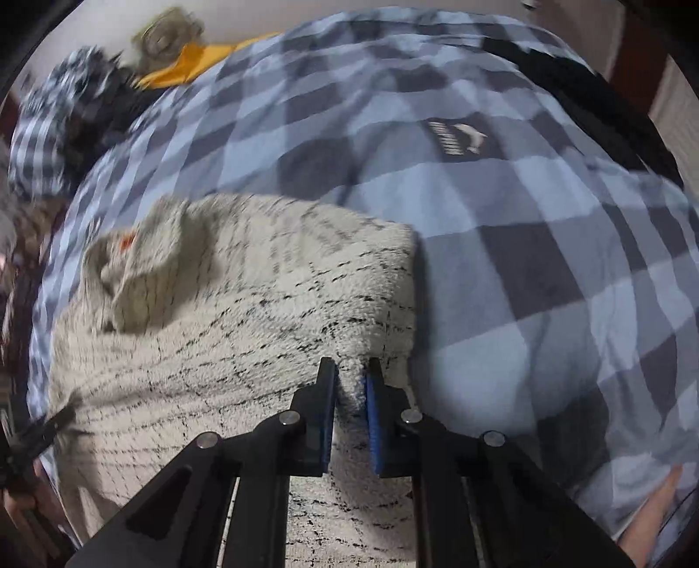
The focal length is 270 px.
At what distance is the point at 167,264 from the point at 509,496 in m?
0.243

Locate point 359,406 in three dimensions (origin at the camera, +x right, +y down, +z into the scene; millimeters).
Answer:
(4, 46, 108)

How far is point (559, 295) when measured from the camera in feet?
0.458

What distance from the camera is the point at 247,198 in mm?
204

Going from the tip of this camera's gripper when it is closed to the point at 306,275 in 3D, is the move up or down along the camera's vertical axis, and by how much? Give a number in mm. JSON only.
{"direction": "up", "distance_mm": 49}

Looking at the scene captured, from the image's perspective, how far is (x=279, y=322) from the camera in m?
0.144

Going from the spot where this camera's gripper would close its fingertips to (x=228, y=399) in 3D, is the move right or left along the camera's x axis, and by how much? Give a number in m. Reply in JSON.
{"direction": "left", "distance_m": 0.073}

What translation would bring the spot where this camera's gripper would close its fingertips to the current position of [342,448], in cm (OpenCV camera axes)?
(-0.4, 3.4, -1.7)

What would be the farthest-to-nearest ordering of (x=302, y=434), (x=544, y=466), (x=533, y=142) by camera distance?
(x=533, y=142) > (x=544, y=466) > (x=302, y=434)

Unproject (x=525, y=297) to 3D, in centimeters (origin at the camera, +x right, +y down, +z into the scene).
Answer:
(11.3, 0.0, 14.7)

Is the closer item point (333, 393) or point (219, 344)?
point (333, 393)

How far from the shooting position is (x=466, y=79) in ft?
0.735

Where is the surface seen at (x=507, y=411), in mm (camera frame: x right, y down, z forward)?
(93, 68, 129)

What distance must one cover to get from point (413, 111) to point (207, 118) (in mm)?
308

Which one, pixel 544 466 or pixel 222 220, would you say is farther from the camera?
pixel 222 220

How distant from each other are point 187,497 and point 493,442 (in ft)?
0.279

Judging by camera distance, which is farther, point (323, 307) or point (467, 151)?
point (467, 151)

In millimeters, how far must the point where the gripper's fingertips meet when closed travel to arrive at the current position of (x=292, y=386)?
33

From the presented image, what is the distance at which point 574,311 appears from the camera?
0.436ft

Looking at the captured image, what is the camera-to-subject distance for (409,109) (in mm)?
215

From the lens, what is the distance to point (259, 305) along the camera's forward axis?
154mm

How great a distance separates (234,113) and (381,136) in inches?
9.29

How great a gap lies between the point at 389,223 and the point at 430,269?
0.040 meters

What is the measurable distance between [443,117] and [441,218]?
0.124 meters

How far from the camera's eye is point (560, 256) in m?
0.147

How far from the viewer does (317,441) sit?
71mm

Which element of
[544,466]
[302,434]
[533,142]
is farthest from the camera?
[533,142]
